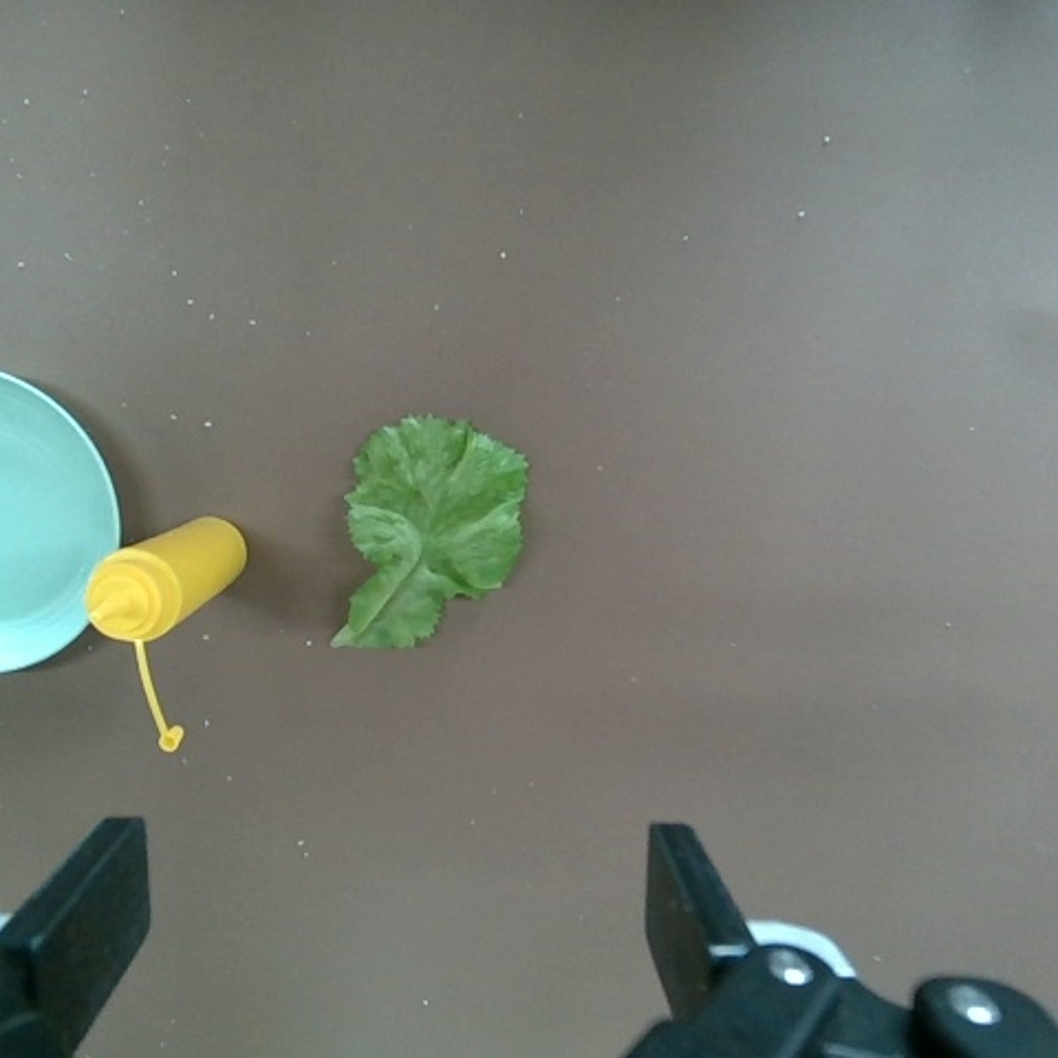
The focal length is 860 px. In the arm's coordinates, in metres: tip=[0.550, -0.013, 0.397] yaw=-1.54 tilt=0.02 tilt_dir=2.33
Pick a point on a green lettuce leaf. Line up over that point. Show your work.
Green lettuce leaf: at (435, 530)
Spot straight below the gripper: (450, 546)
Gap right in the picture: about -0.010 m
Gap up in the picture: about 0.011 m
Picture right, in the arm's axes = (cos(yaw), sin(yaw)) = (cos(-1.54), sin(-1.54)) = (0.031, -1.000)
Picture up, in the arm's axes = (-sin(yaw), cos(yaw)) = (1.000, 0.031)
Move = gap right * picture right + gap up * picture up = -0.010 * (0.031, -1.000) + 0.011 * (1.000, 0.031) = (0.011, 0.010) m
New position = tip + move = (0.550, -0.013) + (0.011, 0.010) = (0.561, -0.003) m
Distance to move = sqrt(0.011^2 + 0.010^2) = 0.015 m
Lined up before the move (within 0.02 m)? 0.015 < 0.02, so yes
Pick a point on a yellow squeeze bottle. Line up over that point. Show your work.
Yellow squeeze bottle: at (164, 578)
Spot straight below the gripper: (450, 546)
Gap right in the picture: about -0.139 m
Gap up in the picture: about 0.005 m (measured in the arm's xy plane; from this camera angle, the point appears below the landing spot)
Picture right, in the arm's axes = (cos(yaw), sin(yaw)) = (cos(-1.54), sin(-1.54)) = (0.031, -1.000)
Picture up, in the arm's axes = (-sin(yaw), cos(yaw)) = (1.000, 0.031)
Move = gap right * picture right + gap up * picture up = -0.139 * (0.031, -1.000) + 0.005 * (1.000, 0.031) = (0.001, 0.139) m
New position = tip + move = (0.550, -0.013) + (0.001, 0.139) = (0.551, 0.126) m
Distance to move = sqrt(0.001^2 + 0.139^2) = 0.139 m
Lined up before the move (within 0.02 m)? 0.139 >= 0.02, so no
